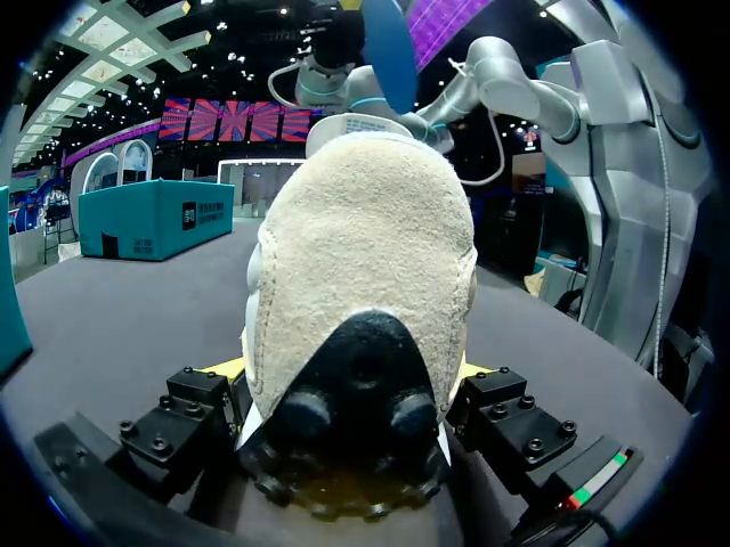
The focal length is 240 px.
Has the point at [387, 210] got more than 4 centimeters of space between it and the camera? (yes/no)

yes

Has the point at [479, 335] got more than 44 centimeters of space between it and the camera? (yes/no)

no

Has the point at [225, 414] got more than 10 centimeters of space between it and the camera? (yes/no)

no

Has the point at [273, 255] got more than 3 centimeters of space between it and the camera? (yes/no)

yes

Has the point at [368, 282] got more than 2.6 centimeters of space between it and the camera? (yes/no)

yes

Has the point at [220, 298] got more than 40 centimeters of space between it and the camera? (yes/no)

no

